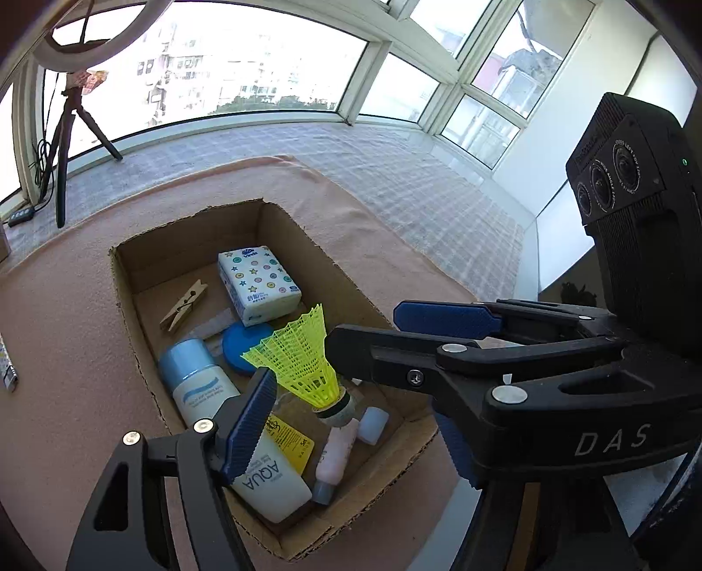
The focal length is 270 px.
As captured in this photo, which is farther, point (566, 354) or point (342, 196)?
point (342, 196)

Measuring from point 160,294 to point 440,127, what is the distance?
5.081 ft

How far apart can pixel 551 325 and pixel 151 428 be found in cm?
26.8

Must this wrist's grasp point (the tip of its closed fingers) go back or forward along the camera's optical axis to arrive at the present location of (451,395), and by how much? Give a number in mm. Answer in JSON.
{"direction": "back", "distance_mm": 70}

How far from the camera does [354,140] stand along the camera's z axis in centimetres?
67.1

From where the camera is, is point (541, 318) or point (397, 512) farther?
point (397, 512)

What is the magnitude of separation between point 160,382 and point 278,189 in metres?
0.327

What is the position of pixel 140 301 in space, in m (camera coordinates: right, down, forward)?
(-0.198, 0.002, 0.195)

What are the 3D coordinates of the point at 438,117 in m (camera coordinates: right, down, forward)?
(0.471, -1.002, 1.184)

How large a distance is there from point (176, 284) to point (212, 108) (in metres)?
0.492

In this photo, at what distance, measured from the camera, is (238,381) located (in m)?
0.196

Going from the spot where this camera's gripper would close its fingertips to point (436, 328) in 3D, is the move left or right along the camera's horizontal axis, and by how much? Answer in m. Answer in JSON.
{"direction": "right", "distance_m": 0.045}

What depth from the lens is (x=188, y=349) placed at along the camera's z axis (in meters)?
0.170

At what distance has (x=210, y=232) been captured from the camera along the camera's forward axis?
0.755ft

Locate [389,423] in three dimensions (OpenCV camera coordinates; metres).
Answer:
(0.032, 0.110, 0.221)

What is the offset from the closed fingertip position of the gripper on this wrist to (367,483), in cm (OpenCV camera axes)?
(1.0, 9.2, 2.5)

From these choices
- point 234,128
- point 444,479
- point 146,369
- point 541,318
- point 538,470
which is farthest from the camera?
point 234,128

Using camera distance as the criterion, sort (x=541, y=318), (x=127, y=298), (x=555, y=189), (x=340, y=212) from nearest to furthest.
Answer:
(x=541, y=318) < (x=127, y=298) < (x=340, y=212) < (x=555, y=189)

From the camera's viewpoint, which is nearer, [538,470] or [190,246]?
[538,470]

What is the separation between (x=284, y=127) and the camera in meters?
0.577

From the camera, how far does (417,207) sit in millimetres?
528

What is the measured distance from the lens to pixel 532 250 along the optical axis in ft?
2.419

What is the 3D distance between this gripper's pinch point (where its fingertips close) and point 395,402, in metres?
0.122

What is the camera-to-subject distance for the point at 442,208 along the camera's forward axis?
1.911ft

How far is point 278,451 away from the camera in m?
0.156

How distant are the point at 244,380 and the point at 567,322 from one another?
0.221 m

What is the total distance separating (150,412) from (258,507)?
0.112 meters
